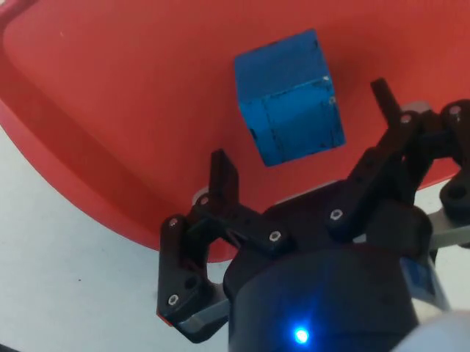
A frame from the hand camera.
**Question:** Can I get the width of the blue cube?
**Answer:** Around 0.047 m.

**Question:** the blue cube vs the red tray, which is further away
**Answer:** The red tray.

**Question:** How much length does the blue cube have?
**Answer:** Around 0.067 m.

